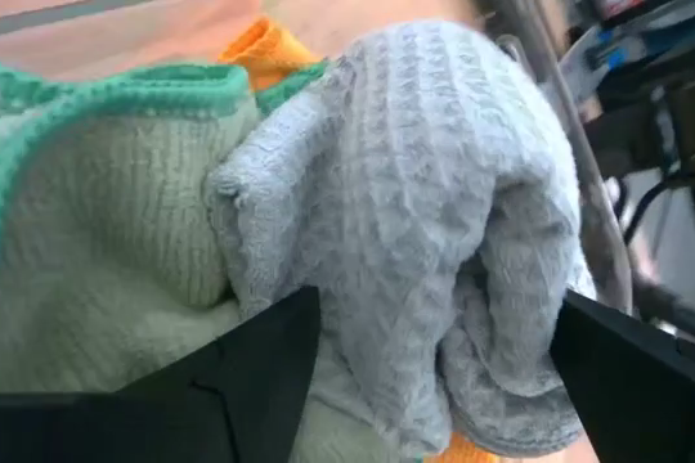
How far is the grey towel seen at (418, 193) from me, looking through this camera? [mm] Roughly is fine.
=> 79 millimeters.
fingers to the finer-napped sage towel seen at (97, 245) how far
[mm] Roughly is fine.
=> 77 millimeters.
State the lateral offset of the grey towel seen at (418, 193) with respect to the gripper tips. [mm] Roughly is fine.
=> Left: 6 millimeters.
